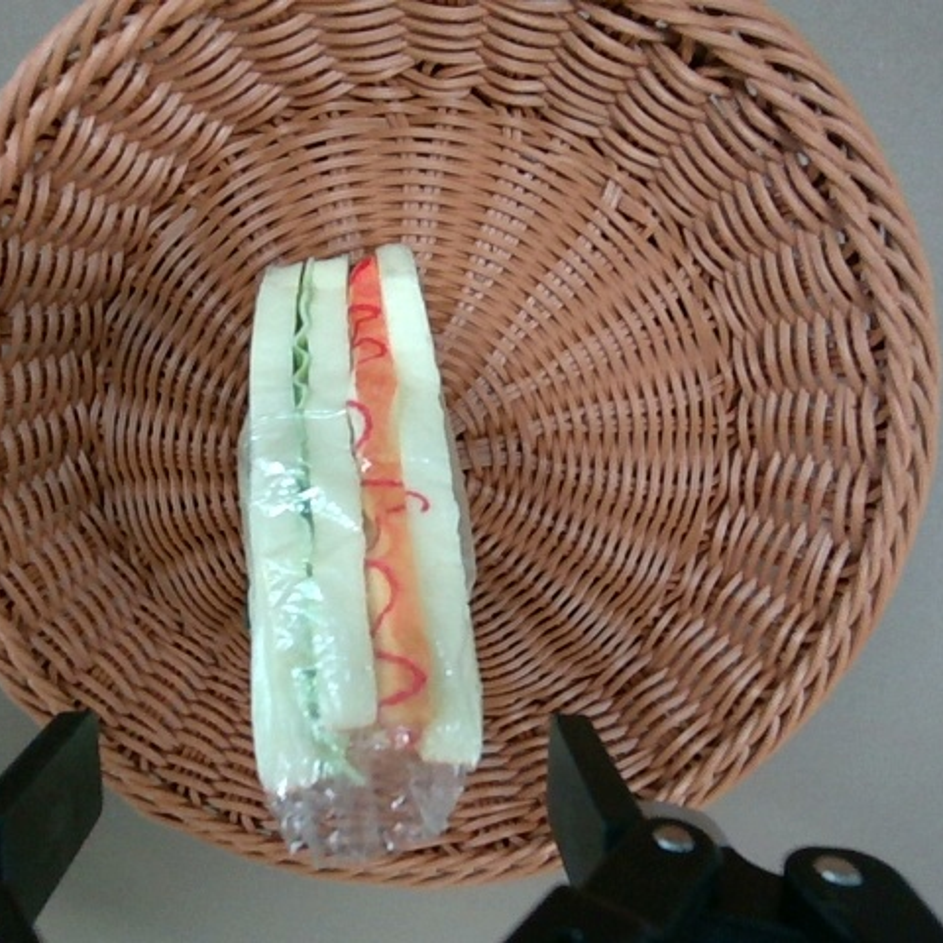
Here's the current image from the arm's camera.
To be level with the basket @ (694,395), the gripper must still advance 10.0 centimeters.
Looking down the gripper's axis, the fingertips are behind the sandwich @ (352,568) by 1.4 centimeters.
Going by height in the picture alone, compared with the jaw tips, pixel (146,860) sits lower.
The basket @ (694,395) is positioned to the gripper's right.
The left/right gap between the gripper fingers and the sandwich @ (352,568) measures 0.5 centimeters right.
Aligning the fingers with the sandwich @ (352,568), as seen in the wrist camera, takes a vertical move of 3.1 centimeters up.
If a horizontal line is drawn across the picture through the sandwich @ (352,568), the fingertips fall below it.
